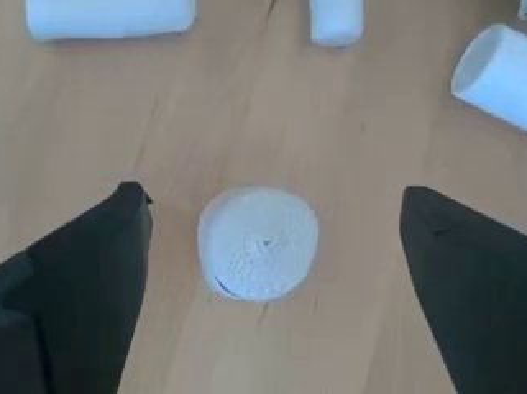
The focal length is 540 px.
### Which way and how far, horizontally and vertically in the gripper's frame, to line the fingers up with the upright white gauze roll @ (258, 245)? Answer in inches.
0.1 to the right / 2.5 down

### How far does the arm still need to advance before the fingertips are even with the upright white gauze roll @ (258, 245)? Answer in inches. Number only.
3.5

